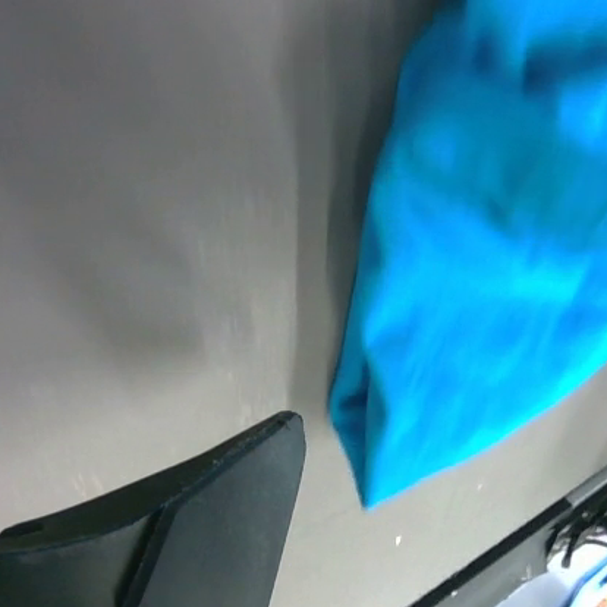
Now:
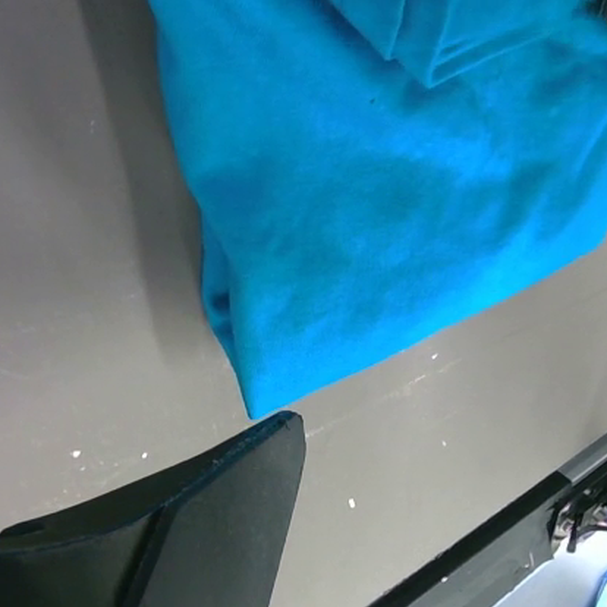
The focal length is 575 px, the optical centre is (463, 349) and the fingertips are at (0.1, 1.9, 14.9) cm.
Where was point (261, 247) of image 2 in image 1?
[406, 379]
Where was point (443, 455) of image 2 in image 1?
[478, 494]
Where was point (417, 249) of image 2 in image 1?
[514, 368]
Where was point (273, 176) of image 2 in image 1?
[421, 322]
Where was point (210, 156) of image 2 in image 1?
[382, 311]
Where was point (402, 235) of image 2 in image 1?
[506, 358]
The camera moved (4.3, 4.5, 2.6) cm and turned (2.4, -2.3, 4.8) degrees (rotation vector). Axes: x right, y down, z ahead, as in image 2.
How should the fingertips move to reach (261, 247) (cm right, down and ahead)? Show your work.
Same point in image 1: (406, 379)
Lens distortion: small
With the camera's turn undone = (406, 379) rotated by (-2.4, 2.3, -4.8) degrees = (433, 407)
Parallax in x = 433 − 261 = 172 px
Pixels from centre = 433 − 463 = -30 px
Depth = (focal length × move right − pixels from centre × move ahead) / parallax = (575 × 4.3 − (-30) × 2.6) / 172 = (2472.5 − (-78)) / 172 = 2550.5 / 172 = 14.8 cm
Right of the camera = (x − centre x) × depth / focal length = (261 − 463) × 14.8 / 575 = -5.2 cm
Down from the camera = (y − centre y) × depth / focal length = (247 − 349) × 14.8 / 575 = -2.6 cm
From the fingertips = (right, down, depth) − fingertips = (-5.2, -2.6, 14.8) − (0.1, 1.9, 14.9) = (-5.3, -4.5, -0.1) cm
Would the fingertips close on that exact spot? no
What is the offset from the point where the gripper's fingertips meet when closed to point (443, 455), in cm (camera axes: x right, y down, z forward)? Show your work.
Same point in image 1: (478, 494)
Lens distortion: small
With the camera's turn undone = (478, 494) rotated by (-2.4, 2.3, -4.8) degrees = (515, 517)
Parallax in x = 515 − 443 = 72 px
Pixels from centre = 515 − 463 = 52 px
Depth = (focal length × move right − pixels from centre × move ahead) / parallax = (575 × 4.3 − 52 × 2.6) / 72 = (2472.5 − 135.2) / 72 = 2337.3 / 72 = 32.5 cm
Right of the camera = (x − centre x) × depth / focal length = (443 − 463) × 32.5 / 575 = -1.1 cm
Down from the camera = (y − centre y) × depth / focal length = (455 − 349) × 32.5 / 575 = 6.0 cm
From the fingertips = (right, down, depth) − fingertips = (-1.1, 6.0, 32.5) − (0.1, 1.9, 14.9) = (-1.2, 4.1, 17.6) cm
Would the fingertips close on that exact spot? no
